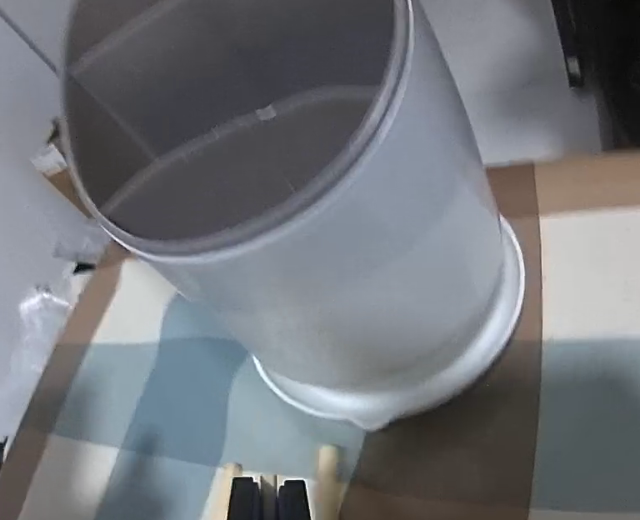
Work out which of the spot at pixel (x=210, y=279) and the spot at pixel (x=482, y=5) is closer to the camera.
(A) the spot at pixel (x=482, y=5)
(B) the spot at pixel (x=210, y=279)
B
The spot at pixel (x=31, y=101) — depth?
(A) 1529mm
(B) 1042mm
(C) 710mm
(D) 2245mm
B
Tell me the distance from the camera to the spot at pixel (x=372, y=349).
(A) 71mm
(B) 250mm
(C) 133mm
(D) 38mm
C
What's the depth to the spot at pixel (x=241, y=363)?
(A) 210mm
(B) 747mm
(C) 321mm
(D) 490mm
A
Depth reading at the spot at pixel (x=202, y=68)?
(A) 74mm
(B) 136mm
B
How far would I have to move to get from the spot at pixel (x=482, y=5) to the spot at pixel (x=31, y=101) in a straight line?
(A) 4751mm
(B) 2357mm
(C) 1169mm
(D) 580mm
C
